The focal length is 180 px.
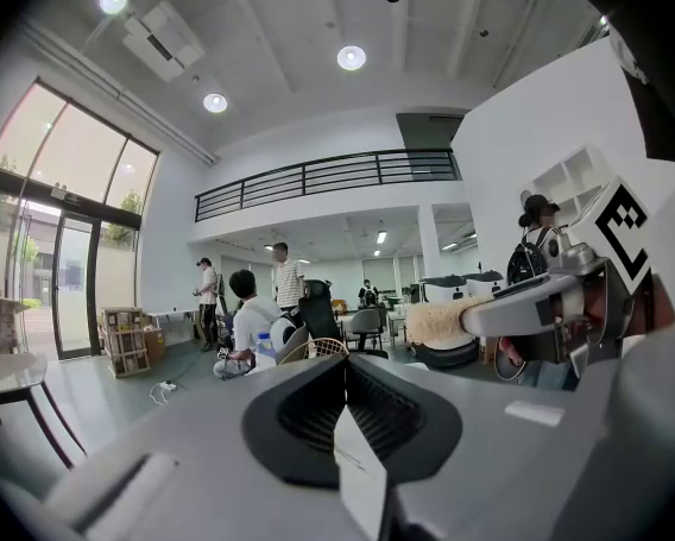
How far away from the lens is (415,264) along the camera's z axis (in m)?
5.748

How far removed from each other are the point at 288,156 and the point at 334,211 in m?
1.944

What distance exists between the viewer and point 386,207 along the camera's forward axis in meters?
3.007

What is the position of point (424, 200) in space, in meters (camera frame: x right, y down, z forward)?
(1.559, -1.258, 2.894)

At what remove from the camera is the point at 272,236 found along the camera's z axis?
466.7 centimetres

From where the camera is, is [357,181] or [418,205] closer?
[418,205]

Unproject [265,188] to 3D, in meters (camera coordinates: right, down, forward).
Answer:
(-1.611, -1.828, 3.660)

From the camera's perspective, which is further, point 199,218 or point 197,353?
point 199,218

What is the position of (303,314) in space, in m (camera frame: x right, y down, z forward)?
(-0.252, 0.327, 1.302)

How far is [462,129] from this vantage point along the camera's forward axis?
226.4cm

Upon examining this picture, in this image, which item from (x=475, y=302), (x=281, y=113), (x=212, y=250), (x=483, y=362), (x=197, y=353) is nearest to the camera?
(x=475, y=302)

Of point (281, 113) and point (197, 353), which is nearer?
point (197, 353)

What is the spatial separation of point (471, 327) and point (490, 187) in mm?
3147

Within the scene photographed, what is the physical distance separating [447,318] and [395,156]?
406.1cm

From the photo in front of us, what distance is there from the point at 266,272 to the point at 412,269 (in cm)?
514.6

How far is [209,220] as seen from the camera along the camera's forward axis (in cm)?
370.4

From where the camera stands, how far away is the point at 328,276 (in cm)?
640.1

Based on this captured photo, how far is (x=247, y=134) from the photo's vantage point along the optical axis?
12.289ft

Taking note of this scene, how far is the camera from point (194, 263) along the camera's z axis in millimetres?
3908

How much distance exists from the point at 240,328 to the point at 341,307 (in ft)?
17.145

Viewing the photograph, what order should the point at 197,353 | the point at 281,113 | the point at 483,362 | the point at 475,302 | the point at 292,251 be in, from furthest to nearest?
the point at 292,251, the point at 281,113, the point at 197,353, the point at 483,362, the point at 475,302

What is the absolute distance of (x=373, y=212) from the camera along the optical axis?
312.9 centimetres

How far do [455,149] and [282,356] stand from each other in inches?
168.50
